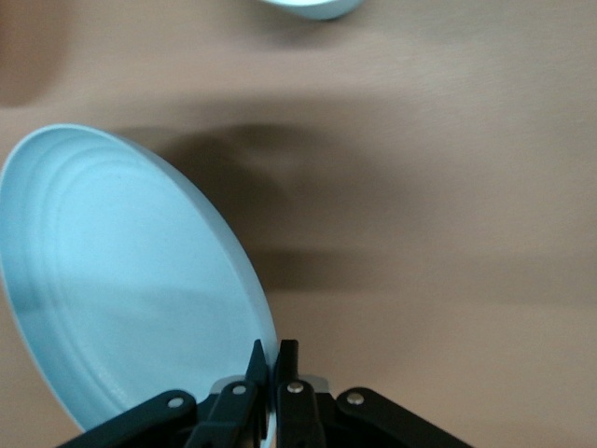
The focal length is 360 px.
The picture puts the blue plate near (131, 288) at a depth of 0.201 meters.
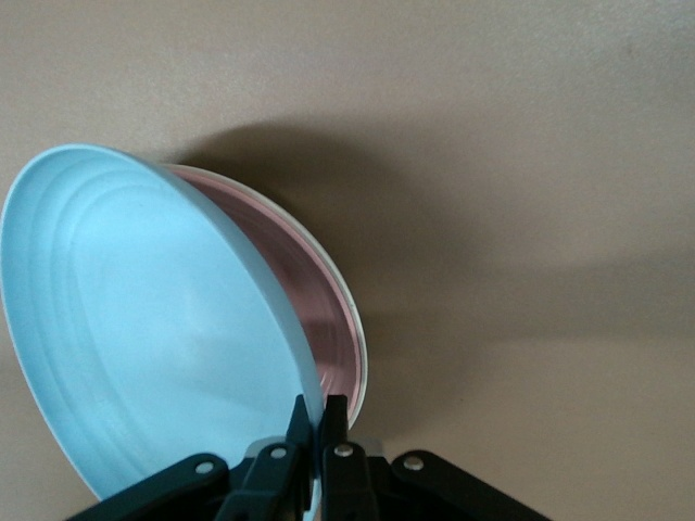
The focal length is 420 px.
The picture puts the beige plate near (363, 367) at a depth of 0.209 meters.
